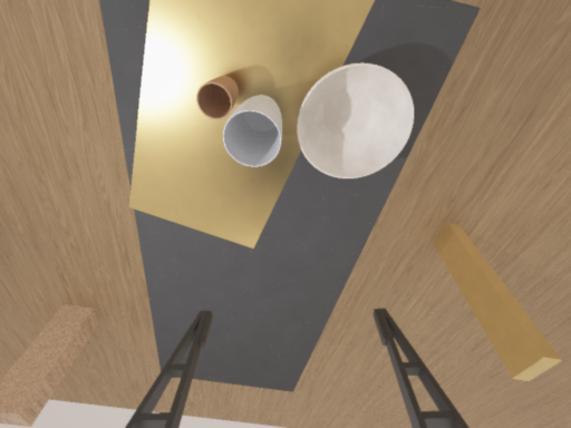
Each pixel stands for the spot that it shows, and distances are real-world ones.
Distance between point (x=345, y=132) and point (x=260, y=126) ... 151 mm
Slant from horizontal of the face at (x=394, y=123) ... 61 degrees
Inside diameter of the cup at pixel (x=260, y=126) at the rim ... 78 mm
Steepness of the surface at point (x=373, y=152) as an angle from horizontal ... 61 degrees
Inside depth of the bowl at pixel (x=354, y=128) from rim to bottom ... 77 mm
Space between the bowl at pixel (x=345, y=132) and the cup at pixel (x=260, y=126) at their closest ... 23 mm
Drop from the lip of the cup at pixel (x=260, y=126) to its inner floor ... 122 mm
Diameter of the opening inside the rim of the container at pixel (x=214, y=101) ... 48 mm
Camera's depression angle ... 54 degrees
